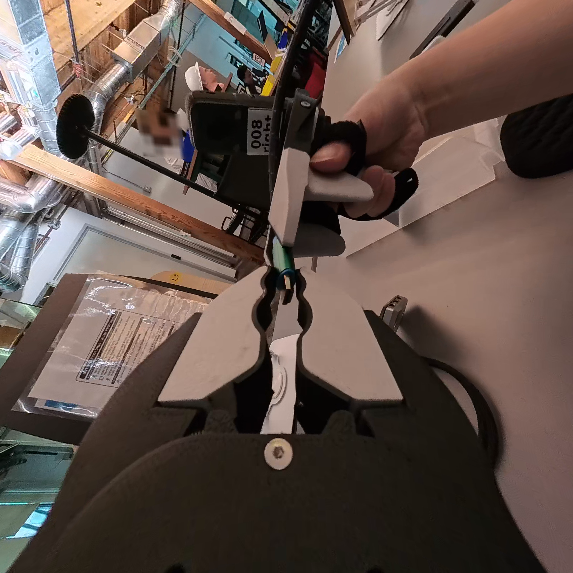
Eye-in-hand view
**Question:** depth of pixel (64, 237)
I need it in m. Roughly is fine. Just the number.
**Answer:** 3.4

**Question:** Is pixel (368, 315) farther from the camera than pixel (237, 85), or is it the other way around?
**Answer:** pixel (237, 85)

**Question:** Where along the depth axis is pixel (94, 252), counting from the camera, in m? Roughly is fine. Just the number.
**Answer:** 3.6

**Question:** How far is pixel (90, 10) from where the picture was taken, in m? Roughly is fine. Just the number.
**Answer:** 3.3

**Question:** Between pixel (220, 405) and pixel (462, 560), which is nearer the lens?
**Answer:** pixel (462, 560)

